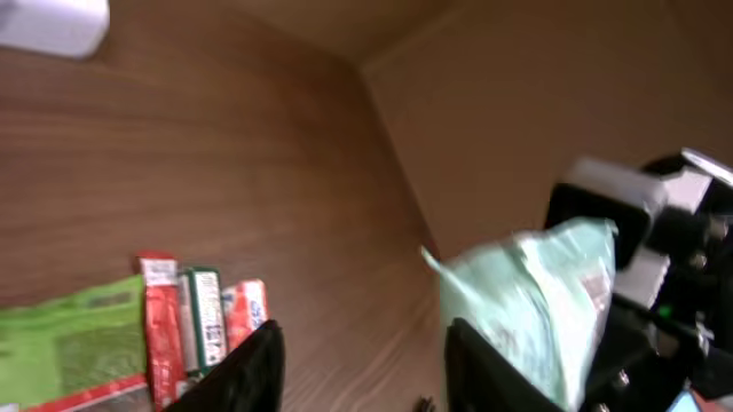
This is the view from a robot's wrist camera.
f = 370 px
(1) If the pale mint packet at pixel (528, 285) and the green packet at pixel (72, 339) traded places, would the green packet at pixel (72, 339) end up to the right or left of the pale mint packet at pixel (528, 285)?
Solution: right
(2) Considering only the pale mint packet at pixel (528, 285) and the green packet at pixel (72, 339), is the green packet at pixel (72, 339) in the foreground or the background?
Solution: the background
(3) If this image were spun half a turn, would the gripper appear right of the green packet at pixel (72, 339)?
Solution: no
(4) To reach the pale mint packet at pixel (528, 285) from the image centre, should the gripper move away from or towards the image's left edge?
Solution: away from
